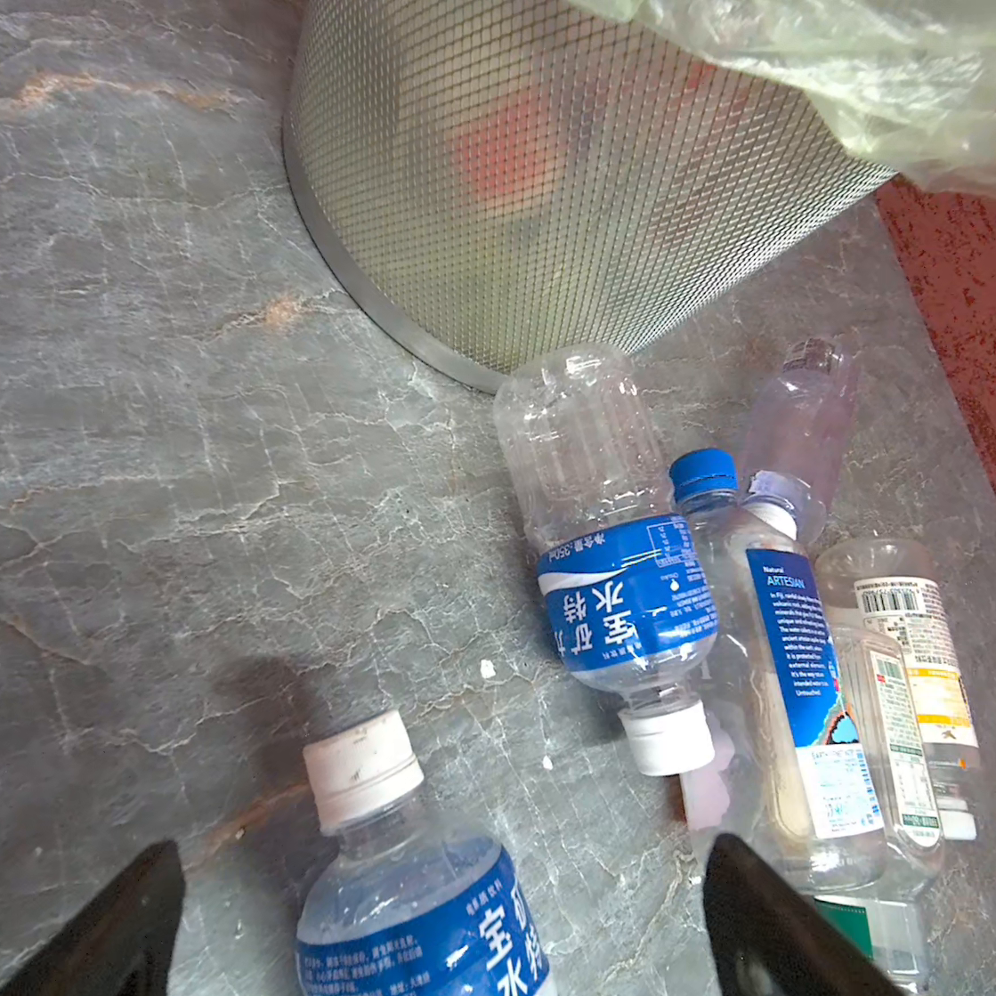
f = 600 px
(1) Suppose the blue-labelled bottle at pixel (624, 591) was accidentally set down in the white-labelled bottle at pixel (820, 791)'s spot. To return it, should it go left or right in this view?
[A] left
[B] right
Solution: [A] left
(2) Standing equally far from each, which of the white cap at pixel (363, 769) or the blue-labelled bottle at pixel (624, 591) would call for the longer focal length to fill the shot?
[A] the blue-labelled bottle
[B] the white cap
Solution: [B] the white cap
(3) If only a small saucer is free to put one down on, which would fit on it more easily, the blue-labelled bottle at pixel (624, 591) or the white cap at pixel (363, 769)?
[A] the blue-labelled bottle
[B] the white cap
Solution: [B] the white cap
(4) If you cropped rows off the bottom of the photo one at a time, which of the white cap at pixel (363, 769) or the blue-labelled bottle at pixel (624, 591) would disappear first?
[A] the blue-labelled bottle
[B] the white cap
Solution: [B] the white cap
(5) If some code reports x(the blue-labelled bottle at pixel (624, 591)) > x(the white cap at pixel (363, 769)) for this photo, which way across the image, right or left, does its x-axis run?
[A] right
[B] left
Solution: [A] right
(6) If the white cap at pixel (363, 769) had been mistakenly moved to exactly where the white-labelled bottle at pixel (820, 791) is, which way would it need to go back in the image, right or left?
[A] left
[B] right
Solution: [A] left
